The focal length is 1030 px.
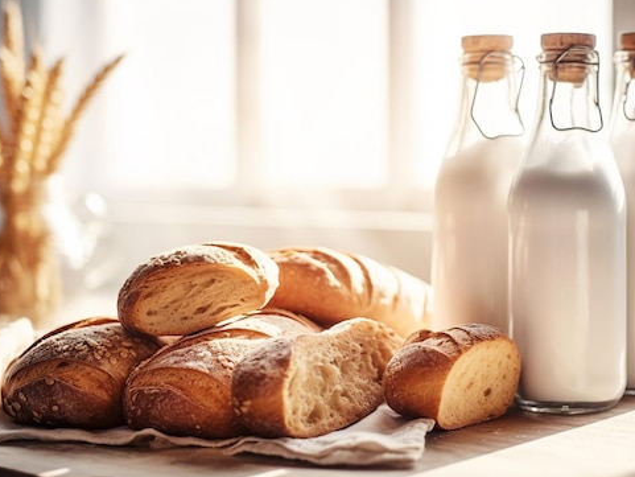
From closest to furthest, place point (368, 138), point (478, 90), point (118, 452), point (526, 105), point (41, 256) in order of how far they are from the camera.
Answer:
point (118, 452) < point (478, 90) < point (41, 256) < point (526, 105) < point (368, 138)

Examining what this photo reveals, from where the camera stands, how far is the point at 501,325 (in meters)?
1.07

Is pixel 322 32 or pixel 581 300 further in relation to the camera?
pixel 322 32

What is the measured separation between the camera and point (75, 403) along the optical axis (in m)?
0.95

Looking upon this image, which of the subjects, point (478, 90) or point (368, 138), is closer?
point (478, 90)

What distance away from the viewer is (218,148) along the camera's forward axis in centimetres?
265

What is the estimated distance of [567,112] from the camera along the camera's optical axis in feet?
3.27

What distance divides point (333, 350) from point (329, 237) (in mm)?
1253

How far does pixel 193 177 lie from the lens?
2696mm

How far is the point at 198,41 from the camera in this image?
8.67ft

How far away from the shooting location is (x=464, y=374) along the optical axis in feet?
3.13

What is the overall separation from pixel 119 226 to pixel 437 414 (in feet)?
5.65

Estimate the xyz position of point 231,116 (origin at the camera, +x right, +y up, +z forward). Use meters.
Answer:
(-0.22, 0.31, 2.61)

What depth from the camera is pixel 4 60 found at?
63.8 inches

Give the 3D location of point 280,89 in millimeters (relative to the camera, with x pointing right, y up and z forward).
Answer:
(-89, 359, 2490)

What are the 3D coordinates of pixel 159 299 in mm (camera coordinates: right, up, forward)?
(-149, -57, 978)

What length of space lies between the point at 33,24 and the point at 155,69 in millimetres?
327

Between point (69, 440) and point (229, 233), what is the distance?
1.41m

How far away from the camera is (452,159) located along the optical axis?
1.09m

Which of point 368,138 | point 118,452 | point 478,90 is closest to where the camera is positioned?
point 118,452

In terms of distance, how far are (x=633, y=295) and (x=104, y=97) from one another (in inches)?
77.7

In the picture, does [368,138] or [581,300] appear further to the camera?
[368,138]

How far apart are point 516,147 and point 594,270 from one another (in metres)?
0.17
